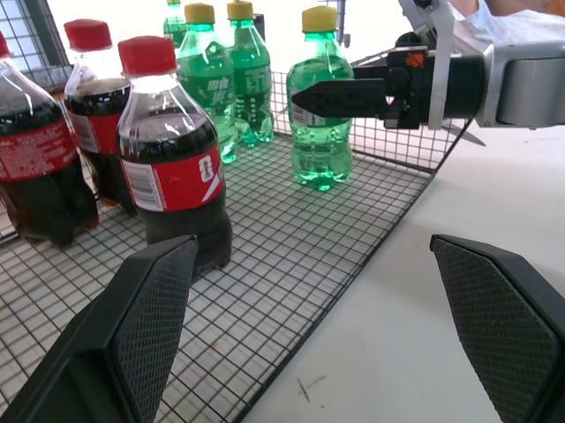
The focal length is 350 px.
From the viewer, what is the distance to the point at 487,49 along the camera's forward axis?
234 millimetres

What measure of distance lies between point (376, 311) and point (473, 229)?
0.13 meters

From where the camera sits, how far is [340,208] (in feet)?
1.05

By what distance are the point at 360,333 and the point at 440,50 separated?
0.19 meters

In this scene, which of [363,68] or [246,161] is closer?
[363,68]

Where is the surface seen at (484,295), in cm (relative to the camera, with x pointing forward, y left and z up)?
(7.7, -4.5, -1.8)

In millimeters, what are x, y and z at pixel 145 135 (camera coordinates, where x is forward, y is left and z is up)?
(194, 76, 44)

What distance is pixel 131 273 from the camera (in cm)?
7.2

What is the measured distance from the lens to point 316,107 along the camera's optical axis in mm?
278

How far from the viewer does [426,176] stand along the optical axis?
0.36m

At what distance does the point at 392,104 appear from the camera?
0.827ft

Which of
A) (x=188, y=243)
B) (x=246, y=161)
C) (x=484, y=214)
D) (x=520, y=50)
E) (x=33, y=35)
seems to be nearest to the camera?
(x=188, y=243)

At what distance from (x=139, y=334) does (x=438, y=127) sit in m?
0.25

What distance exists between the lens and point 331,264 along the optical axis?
26.1 centimetres

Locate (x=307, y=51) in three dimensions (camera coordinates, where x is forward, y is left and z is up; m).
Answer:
(0.288, -0.021, 0.135)

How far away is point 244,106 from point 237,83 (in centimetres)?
2.7

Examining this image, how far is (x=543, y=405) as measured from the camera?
6.1 cm

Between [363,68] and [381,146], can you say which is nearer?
[363,68]

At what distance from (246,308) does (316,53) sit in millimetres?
208

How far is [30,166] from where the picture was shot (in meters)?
0.23

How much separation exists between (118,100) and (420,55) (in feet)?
0.72

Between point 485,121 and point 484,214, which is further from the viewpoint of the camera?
point 484,214

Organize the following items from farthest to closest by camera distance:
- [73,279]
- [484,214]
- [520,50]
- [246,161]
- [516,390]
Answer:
1. [246,161]
2. [484,214]
3. [73,279]
4. [520,50]
5. [516,390]
